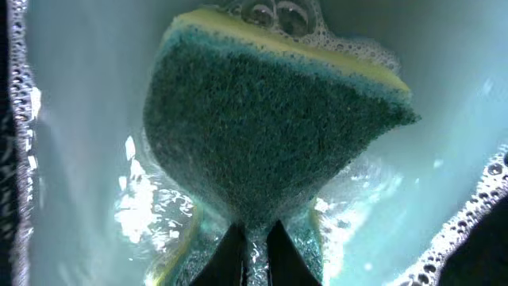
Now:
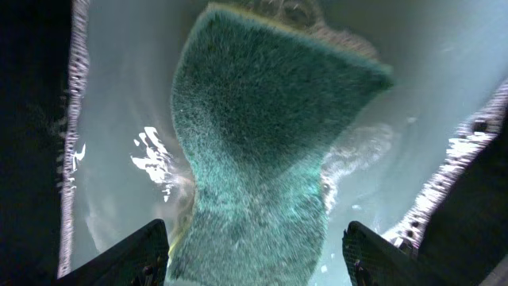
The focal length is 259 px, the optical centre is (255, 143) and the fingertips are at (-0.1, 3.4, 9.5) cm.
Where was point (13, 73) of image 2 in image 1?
out of view
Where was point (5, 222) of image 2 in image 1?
out of view
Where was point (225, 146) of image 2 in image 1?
[209, 187]
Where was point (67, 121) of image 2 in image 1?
[14, 153]
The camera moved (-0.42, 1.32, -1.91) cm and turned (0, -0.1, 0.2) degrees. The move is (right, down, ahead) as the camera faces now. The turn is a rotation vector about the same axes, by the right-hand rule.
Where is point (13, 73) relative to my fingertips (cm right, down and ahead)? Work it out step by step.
Same point in image 1: out of view, so can't triangulate
Depth by eye ≈ 8.7 cm
Right of the camera = (x - centre x) * depth / focal length = (13 - 255) * 8.7 / 259 = -8.1 cm
Down from the camera = (y - centre y) * depth / focal length = (73 - 143) * 8.7 / 259 = -2.4 cm
From the fingertips = (right, down, depth) - fingertips = (-8.1, -2.4, 8.7) - (-0.1, 3.4, 9.5) = (-8.0, -5.8, -0.8) cm
Would closing now pinch that exact spot? no
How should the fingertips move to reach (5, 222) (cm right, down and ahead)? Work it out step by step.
Same point in image 1: out of view, so can't triangulate
Depth by eye ≈ 10.4 cm
Right of the camera ≈ -10.2 cm
Down from the camera ≈ 3.2 cm
From the fingertips = (right, down, depth) - fingertips = (-10.2, 3.2, 10.4) - (-0.1, 3.4, 9.5) = (-10.1, -0.2, 0.9) cm
Would closing now pinch that exact spot? no
